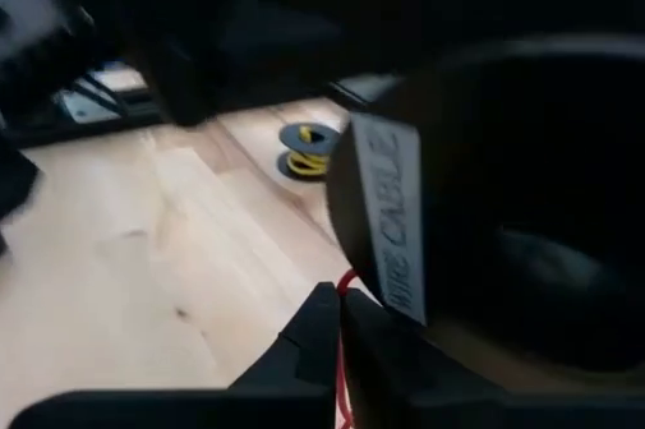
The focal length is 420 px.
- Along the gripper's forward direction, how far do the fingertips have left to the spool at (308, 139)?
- approximately 13.0 in
